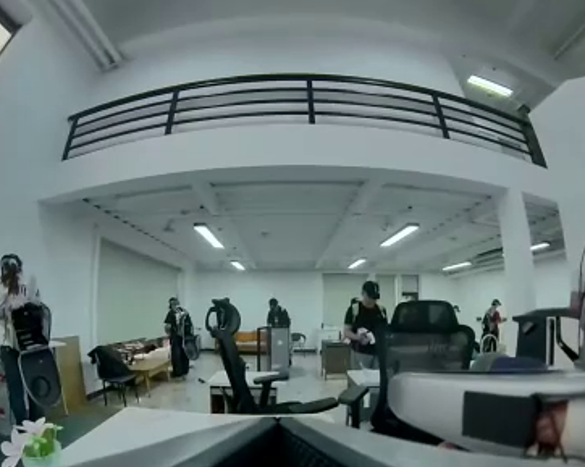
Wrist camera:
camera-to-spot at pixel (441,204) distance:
331 centimetres.
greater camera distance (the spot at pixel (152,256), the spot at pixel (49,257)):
The spot at pixel (152,256).
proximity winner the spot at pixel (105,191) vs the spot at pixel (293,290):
The spot at pixel (105,191).
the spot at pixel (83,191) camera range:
214 centimetres.
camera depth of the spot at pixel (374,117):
258 centimetres.
